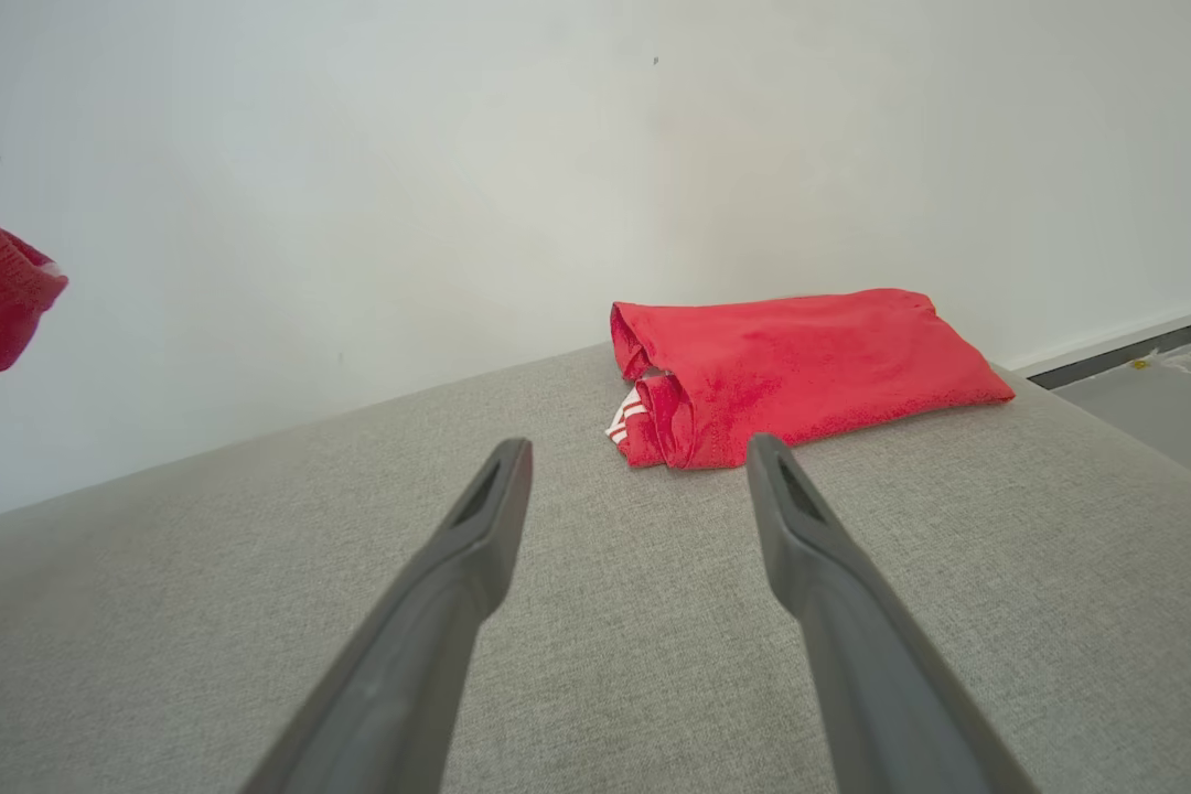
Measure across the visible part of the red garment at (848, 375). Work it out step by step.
Physical span ~ 20.2 cm
Opposite edges: (636, 386), (991, 368)
Span in the image = sqrt((991 - 636)**2 + (386 - 368)**2) = 355 px
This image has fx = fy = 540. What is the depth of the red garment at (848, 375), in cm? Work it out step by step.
Distance = focal length * physical span / span in the image = 540 * 20.2 / 355 = 30.7 cm
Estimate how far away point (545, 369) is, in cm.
42.3
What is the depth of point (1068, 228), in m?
0.695
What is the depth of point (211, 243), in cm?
48.0
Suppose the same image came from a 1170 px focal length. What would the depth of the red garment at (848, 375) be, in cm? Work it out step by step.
Distance = focal length * physical span / span in the image = 1170 * 20.2 / 355 = 66.6 cm
